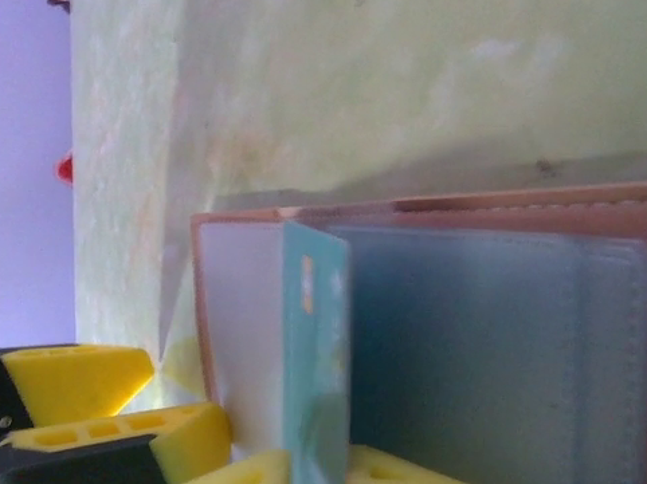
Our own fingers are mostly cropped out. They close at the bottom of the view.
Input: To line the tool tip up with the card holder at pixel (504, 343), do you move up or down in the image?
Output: Nudge it up.
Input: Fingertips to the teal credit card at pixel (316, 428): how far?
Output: 0.8 cm from the fingertips.
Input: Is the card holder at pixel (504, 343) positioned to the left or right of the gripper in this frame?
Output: Right for the card holder at pixel (504, 343).
